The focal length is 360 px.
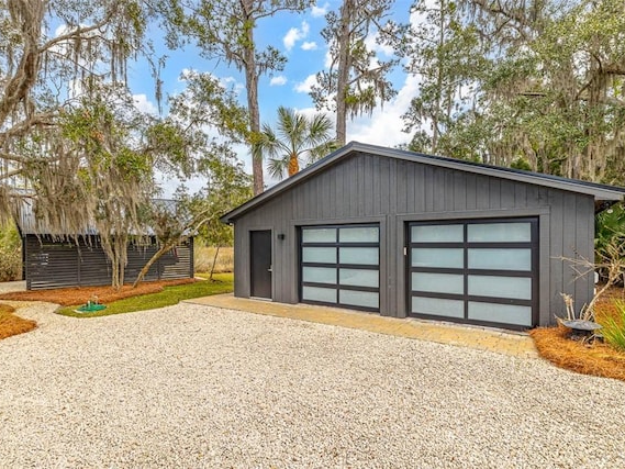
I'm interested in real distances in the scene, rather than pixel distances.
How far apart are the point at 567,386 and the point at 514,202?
291cm

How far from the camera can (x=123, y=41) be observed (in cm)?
749

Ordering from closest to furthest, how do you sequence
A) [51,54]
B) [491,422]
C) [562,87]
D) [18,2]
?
[491,422]
[18,2]
[51,54]
[562,87]

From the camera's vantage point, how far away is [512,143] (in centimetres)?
948

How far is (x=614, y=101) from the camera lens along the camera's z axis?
824 cm

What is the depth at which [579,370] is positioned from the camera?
4069 millimetres

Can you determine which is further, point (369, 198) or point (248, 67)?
point (248, 67)

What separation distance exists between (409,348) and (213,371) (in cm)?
266

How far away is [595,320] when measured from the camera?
5.57 m

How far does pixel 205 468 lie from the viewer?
7.86 ft

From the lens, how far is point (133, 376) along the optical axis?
4037 mm

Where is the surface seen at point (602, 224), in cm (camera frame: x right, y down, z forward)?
(685, -23, 869)

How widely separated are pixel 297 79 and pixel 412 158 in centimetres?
1054

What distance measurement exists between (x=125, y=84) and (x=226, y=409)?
7.73m

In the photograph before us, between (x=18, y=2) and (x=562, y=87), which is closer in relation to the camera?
(x=18, y=2)

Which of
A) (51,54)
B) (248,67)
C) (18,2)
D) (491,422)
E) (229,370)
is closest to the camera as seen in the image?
(491,422)

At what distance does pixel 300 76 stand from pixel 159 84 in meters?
8.05

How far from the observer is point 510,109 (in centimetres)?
900

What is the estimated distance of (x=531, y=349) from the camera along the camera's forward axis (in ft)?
16.0

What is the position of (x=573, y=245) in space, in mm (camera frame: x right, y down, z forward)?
(3776, 159, 5305)

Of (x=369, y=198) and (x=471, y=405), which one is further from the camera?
(x=369, y=198)

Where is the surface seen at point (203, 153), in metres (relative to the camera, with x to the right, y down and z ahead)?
(-3.31, -2.47, 10.71)

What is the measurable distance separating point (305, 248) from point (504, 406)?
546 cm
